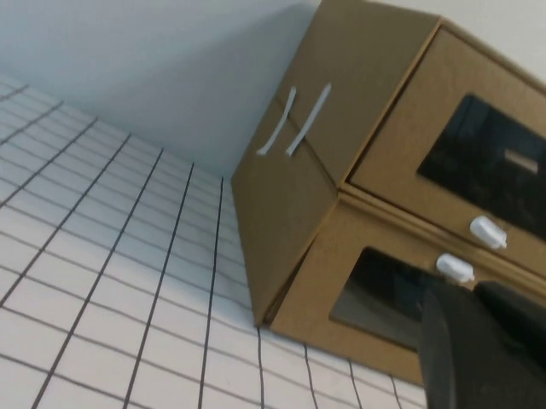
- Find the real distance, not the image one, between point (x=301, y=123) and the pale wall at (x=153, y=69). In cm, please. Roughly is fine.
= 26
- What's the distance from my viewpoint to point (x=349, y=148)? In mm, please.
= 437
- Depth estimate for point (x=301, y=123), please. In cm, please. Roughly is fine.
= 57
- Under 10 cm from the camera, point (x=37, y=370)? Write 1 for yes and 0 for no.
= 0
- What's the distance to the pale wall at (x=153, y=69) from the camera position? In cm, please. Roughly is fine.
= 71
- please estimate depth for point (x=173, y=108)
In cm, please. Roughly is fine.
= 73
